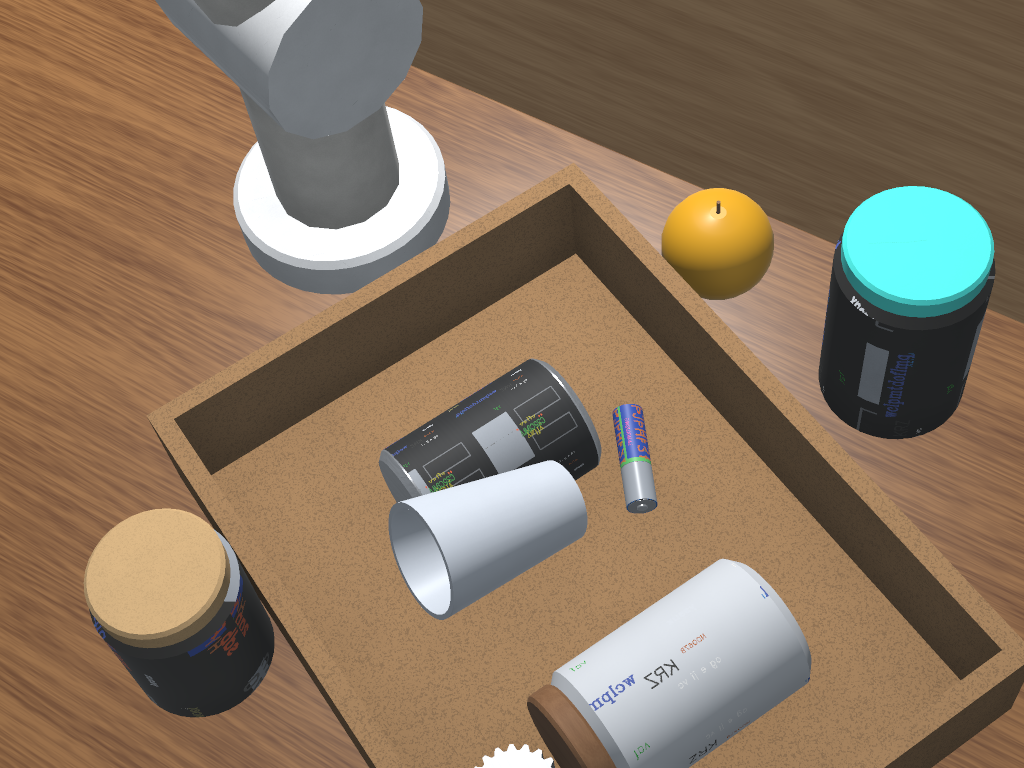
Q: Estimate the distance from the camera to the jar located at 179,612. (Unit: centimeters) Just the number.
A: 81.9
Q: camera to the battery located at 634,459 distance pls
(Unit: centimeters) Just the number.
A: 94.4
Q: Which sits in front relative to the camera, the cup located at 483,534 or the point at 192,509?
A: cup located at 483,534
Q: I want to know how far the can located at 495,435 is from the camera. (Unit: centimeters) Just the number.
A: 89.7
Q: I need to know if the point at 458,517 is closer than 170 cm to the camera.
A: yes
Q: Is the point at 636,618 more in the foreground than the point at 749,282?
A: yes
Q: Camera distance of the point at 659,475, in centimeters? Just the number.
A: 95.8
